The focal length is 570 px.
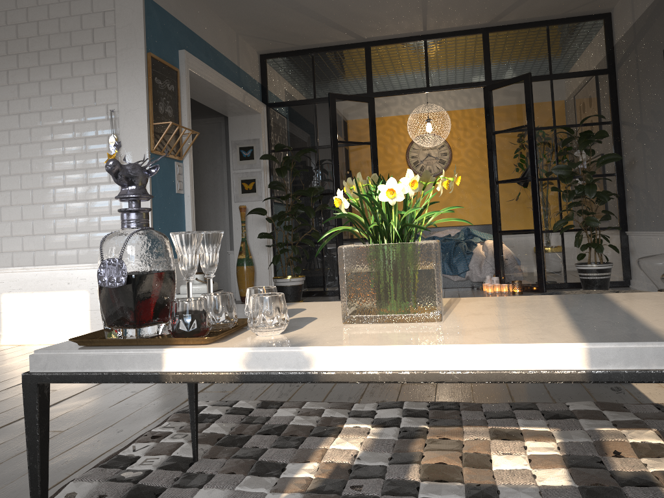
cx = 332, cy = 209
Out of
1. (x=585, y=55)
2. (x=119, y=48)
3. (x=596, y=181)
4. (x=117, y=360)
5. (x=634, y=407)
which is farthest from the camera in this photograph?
(x=585, y=55)

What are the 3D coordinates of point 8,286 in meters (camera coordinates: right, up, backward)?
(-2.54, -0.60, -4.50)

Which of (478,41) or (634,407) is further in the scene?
(478,41)

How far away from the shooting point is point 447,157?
30.1 ft

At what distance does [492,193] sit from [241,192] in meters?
2.93

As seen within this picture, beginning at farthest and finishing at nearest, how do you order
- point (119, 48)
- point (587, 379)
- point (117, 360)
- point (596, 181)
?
point (596, 181)
point (119, 48)
point (117, 360)
point (587, 379)

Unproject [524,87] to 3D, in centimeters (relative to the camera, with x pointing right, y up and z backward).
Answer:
(204, 130, -607)

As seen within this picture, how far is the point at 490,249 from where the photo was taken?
6.93 meters

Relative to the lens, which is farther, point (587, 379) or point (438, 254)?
point (438, 254)

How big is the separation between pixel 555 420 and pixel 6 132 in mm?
4398

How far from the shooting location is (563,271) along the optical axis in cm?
630

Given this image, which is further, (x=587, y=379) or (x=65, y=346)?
(x=65, y=346)

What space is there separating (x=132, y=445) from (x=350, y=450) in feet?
2.49

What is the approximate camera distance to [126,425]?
2.29 meters

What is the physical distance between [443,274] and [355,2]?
10.8 ft

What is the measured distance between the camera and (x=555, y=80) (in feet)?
21.0

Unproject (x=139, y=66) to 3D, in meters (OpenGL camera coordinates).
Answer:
(-1.45, 1.08, -4.31)

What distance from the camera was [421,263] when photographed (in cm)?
122

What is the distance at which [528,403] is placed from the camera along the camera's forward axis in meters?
2.21

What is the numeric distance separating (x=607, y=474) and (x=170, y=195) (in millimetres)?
3751

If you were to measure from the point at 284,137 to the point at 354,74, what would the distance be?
112cm

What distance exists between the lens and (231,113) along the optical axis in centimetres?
682

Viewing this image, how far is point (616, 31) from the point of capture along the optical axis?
613 centimetres
